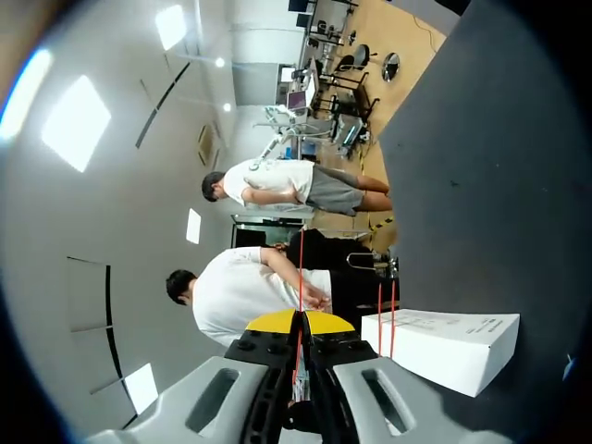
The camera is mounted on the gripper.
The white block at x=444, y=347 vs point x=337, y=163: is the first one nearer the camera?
Yes.
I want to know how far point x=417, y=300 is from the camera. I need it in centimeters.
About 32.2 centimeters.
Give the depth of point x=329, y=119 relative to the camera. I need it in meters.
About 2.414 meters.
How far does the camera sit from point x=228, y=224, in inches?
About 207.3 inches.
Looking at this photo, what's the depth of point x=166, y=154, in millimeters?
About 2068 millimeters.
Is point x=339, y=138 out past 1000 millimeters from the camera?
Yes.
